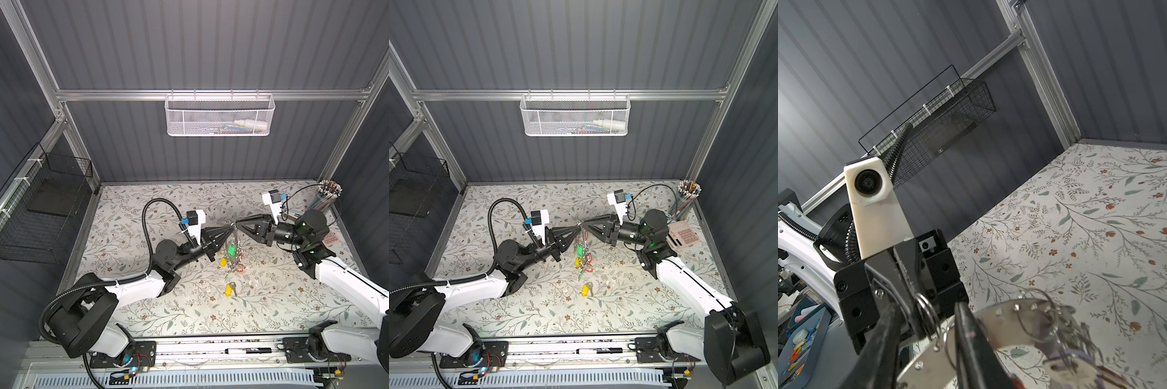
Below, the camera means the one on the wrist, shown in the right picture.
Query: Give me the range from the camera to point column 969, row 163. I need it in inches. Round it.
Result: approximately 31 in
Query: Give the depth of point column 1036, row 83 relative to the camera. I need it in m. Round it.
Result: approximately 0.79 m
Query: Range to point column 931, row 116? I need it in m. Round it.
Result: approximately 0.68 m
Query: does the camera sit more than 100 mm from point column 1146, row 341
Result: yes
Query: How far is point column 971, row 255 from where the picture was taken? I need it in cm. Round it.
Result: approximately 64 cm
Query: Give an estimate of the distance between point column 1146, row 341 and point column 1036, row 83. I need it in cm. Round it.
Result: approximately 69 cm
